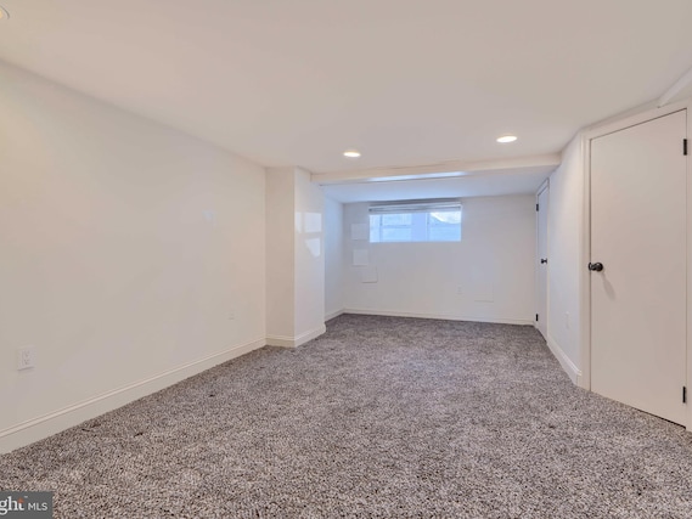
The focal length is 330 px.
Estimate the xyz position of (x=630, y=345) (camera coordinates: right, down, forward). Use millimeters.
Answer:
(1914, 579, 2157)

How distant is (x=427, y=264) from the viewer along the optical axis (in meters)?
5.26

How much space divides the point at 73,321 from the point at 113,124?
125 cm

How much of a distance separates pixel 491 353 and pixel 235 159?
3245mm

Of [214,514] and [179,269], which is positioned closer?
[214,514]

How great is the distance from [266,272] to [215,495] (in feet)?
8.15

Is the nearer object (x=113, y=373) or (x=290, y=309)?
(x=113, y=373)

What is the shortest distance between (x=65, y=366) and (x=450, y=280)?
4.54 meters

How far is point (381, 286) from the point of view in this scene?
5567 millimetres

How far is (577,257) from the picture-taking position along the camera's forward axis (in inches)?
101

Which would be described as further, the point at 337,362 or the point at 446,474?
the point at 337,362

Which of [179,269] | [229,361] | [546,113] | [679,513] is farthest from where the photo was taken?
[229,361]

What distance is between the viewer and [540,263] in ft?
13.9

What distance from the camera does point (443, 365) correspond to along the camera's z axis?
307cm

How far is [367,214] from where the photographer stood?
558cm

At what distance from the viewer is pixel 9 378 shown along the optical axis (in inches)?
69.5

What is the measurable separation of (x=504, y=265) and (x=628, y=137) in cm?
286

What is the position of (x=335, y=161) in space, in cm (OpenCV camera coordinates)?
(-10, -101, 340)

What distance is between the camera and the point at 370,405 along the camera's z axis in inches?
88.9

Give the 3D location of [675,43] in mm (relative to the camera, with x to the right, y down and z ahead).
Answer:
(1460, -957, 1413)

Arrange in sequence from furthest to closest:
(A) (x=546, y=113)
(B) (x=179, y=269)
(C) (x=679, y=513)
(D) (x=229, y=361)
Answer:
(D) (x=229, y=361), (B) (x=179, y=269), (A) (x=546, y=113), (C) (x=679, y=513)

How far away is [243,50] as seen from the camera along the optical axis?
1.55 meters

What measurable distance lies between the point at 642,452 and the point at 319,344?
279cm
